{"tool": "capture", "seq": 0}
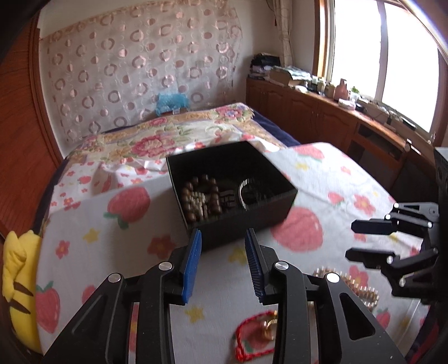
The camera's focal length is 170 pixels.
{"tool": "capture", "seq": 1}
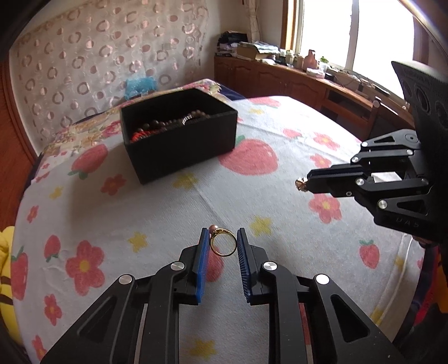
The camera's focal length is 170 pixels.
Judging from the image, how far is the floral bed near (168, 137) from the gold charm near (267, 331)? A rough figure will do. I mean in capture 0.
Close to 1.08 m.
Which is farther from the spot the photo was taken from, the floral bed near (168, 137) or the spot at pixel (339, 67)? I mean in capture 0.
The spot at pixel (339, 67) is the more distant one.
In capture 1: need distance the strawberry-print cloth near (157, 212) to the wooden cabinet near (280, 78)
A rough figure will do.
Roughly 1.57 m.
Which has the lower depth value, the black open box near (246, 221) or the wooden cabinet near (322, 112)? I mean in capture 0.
The black open box is in front.
